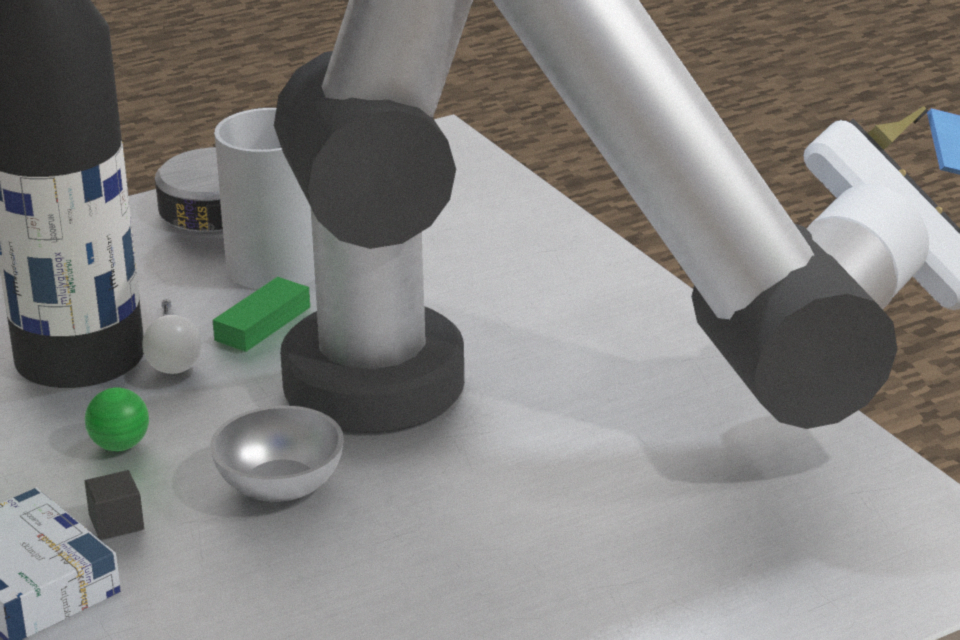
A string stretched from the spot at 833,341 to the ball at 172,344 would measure 0.43 m.
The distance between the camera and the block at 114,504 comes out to 1.21 m.
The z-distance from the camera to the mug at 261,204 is 1.44 m.
